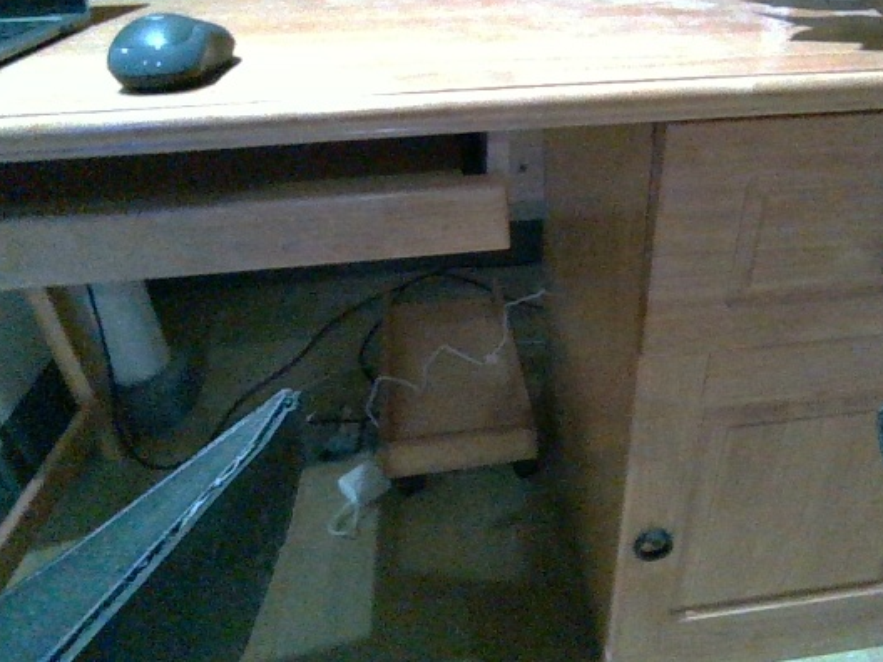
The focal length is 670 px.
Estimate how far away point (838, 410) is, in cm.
60.3
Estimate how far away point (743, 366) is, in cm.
55.7
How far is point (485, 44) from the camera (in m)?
0.502
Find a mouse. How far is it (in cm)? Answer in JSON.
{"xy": [161, 52], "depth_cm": 39.0}
